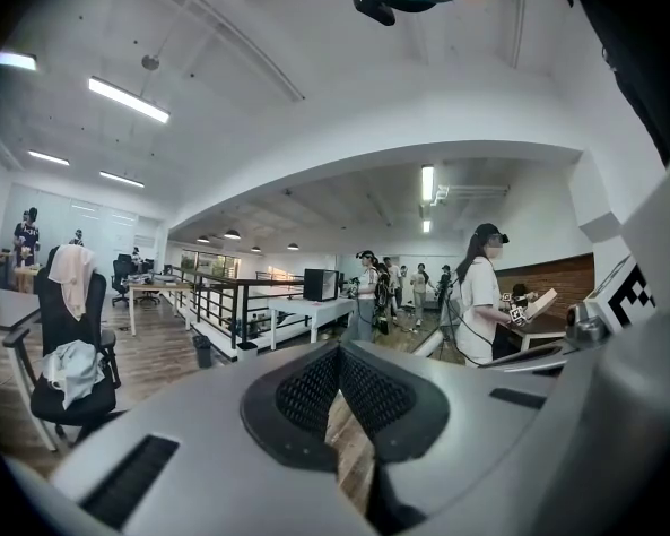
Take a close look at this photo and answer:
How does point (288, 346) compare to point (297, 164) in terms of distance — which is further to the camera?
point (288, 346)

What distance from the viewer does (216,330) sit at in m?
2.298

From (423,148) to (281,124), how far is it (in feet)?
6.036

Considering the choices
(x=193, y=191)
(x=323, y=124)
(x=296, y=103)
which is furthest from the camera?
(x=193, y=191)

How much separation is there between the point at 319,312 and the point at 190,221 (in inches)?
155.39

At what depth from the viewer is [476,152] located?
0.872 m

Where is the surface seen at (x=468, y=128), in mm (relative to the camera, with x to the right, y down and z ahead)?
(940, -967, 777)

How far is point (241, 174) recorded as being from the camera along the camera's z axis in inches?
81.12

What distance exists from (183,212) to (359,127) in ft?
15.393

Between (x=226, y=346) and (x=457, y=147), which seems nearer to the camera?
(x=457, y=147)

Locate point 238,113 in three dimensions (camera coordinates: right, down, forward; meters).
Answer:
(-1.624, -2.563, 1.968)

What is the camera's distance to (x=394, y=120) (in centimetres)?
105.9

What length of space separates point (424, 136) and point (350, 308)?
249.6cm

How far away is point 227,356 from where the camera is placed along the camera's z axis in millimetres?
1773

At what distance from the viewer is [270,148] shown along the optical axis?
1789 millimetres

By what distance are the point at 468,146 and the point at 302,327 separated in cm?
343.3

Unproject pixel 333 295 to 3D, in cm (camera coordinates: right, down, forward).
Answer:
(-2.0, 45.5, 275.6)

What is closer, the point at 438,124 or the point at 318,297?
the point at 438,124

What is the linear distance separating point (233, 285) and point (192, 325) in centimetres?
144.2

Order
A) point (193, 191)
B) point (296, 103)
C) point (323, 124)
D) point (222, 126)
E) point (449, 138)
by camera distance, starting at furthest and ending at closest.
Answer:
1. point (193, 191)
2. point (222, 126)
3. point (296, 103)
4. point (323, 124)
5. point (449, 138)

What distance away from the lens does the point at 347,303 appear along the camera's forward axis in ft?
8.749

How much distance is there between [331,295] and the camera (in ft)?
8.770

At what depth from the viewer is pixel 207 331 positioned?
2209 mm
